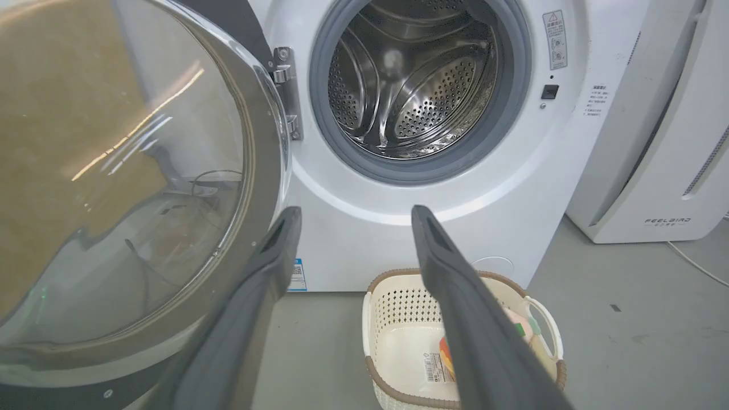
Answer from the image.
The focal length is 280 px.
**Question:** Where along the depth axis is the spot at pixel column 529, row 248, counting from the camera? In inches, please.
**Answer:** 22.9

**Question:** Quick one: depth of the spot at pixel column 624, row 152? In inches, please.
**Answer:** 27.1

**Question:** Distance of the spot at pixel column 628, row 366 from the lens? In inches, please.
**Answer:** 20.6

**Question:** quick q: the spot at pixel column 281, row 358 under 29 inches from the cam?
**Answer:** Yes.

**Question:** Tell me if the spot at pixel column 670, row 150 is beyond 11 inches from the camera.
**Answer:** Yes.

